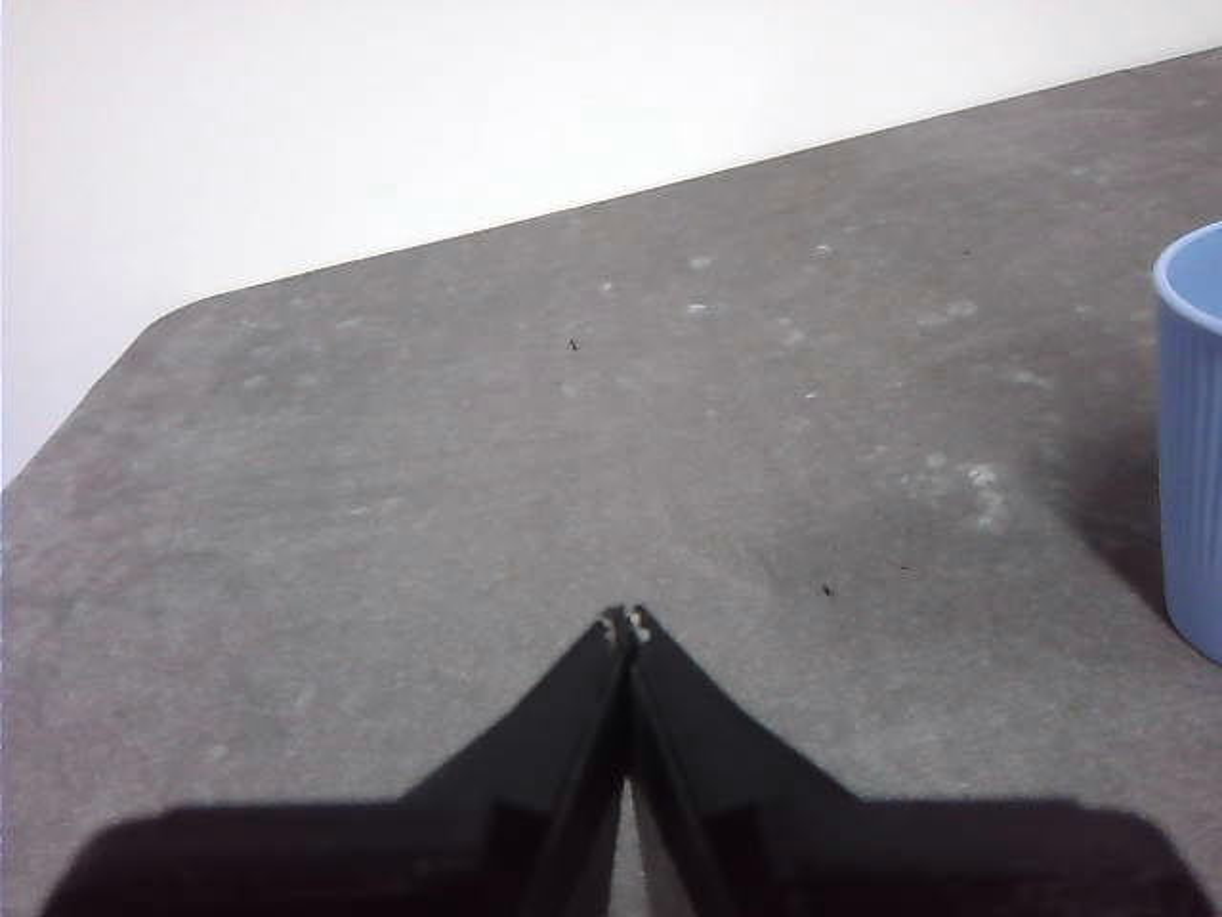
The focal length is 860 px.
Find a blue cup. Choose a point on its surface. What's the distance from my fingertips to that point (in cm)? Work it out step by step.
Where the fingertips would meet: at (624, 634), depth ≈ 13.3 cm
Blue cup: at (1190, 266), depth ≈ 22.5 cm
Ahead = object depth - fingertip depth = 22.5 - 13.3 = 9.2 cm
Right of the fingertips ≈ 14.6 cm
Down from the fingertips ≈ -7.7 cm
Straight-line distance = √(ahead² + right² + down²) = √(9.2² + 14.6² + (-7.7)²) = 18.9 cm
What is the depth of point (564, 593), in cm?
32.7
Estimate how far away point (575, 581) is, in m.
0.331
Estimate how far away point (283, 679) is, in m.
0.319
